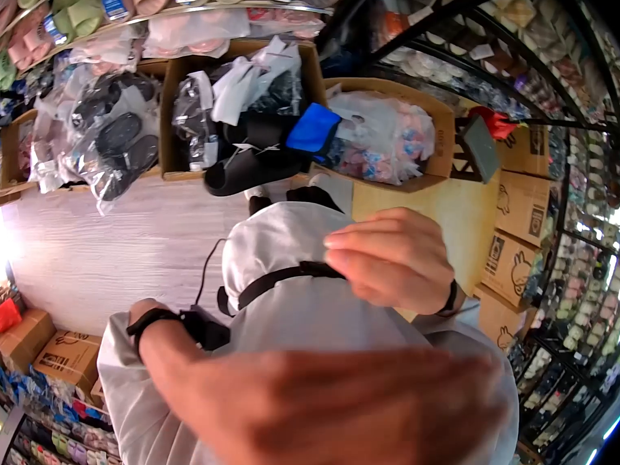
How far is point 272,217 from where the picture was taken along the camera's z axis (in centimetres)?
54.4

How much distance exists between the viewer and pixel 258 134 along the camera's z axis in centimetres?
59.6

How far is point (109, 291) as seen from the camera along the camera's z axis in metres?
1.37

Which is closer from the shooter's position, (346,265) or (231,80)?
(346,265)

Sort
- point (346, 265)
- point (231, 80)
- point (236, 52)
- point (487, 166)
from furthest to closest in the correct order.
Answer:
1. point (487, 166)
2. point (236, 52)
3. point (231, 80)
4. point (346, 265)

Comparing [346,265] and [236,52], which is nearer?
[346,265]

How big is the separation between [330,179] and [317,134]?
0.92m

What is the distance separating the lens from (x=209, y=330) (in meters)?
0.22

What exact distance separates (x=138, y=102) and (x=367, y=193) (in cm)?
149.8

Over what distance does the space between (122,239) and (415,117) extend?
1.99 m

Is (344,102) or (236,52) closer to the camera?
(236,52)

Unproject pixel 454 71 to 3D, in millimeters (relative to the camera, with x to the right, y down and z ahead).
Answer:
(551, -589, 664)

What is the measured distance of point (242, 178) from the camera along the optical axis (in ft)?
1.95

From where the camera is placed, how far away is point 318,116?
2.011ft

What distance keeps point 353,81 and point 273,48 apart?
566 mm

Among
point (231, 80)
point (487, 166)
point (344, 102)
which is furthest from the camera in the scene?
point (487, 166)

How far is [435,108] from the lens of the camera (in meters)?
1.07

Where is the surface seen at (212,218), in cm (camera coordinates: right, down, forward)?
(-61.9, -9.0, 150.1)

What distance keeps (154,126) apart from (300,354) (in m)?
0.85

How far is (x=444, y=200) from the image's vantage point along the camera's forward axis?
2.09m

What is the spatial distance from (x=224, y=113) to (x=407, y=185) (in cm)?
105.7

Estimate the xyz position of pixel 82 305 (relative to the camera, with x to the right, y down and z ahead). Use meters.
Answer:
(-1.774, 0.588, 1.279)

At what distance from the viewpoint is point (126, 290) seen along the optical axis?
1411 mm
